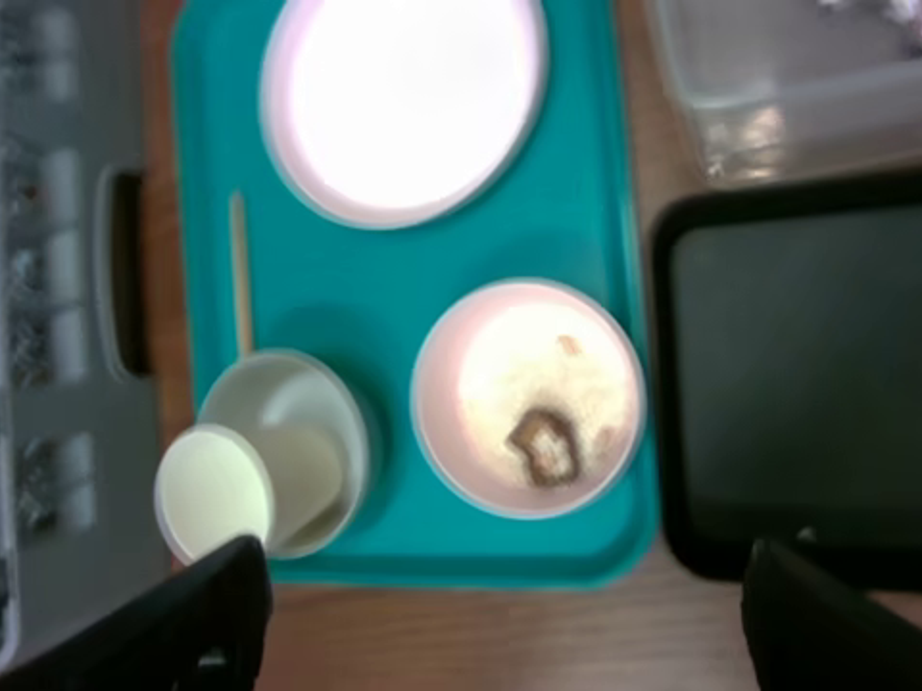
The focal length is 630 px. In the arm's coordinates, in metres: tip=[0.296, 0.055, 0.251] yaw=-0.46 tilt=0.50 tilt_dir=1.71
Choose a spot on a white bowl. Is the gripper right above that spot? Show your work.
White bowl: pixel (519, 315)
Spot straight below the gripper: (637, 407)
Offset right in the image ≈ -0.066 m
Offset up in the image ≈ 0.045 m
Image right, in the arm's axes = (cos(yaw), sin(yaw)) = (cos(-0.46), sin(-0.46)) = (0.896, -0.444)
Image up, in the arm's axes = (-sin(yaw), cos(yaw)) = (0.444, 0.896)
Move = offset right × image right + offset up × image up = -0.066 × (0.896, -0.444) + 0.045 × (0.444, 0.896) = (-0.039, 0.070) m
Target = tip + move = (0.296, 0.055) + (-0.039, 0.070) = (0.257, 0.125) m
Length of the move = √((-0.039)² + 0.070²) = 0.080 m
Lined up (within 0.02 m)? 0.080 ≥ 0.02, so no
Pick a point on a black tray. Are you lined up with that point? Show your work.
Black tray: pixel (890, 306)
Spot straight below the gripper: (637, 407)
Offset right in the image ≈ 0.118 m
Offset up in the image ≈ 0.050 m
Image right, in the arm's axes = (cos(yaw), sin(yaw)) = (cos(-0.46), sin(-0.46)) = (0.896, -0.444)
Image up, in the arm's axes = (-sin(yaw), cos(yaw)) = (0.444, 0.896)
Move = offset right × image right + offset up × image up = 0.118 × (0.896, -0.444) + 0.050 × (0.444, 0.896) = (0.128, -0.008) m
Target = tip + move = (0.296, 0.055) + (0.128, -0.008) = (0.424, 0.047) m
Length of the move = √(0.128² + (-0.008)²) = 0.128 m
Lined up (within 0.02 m)? 0.128 ≥ 0.02, so no
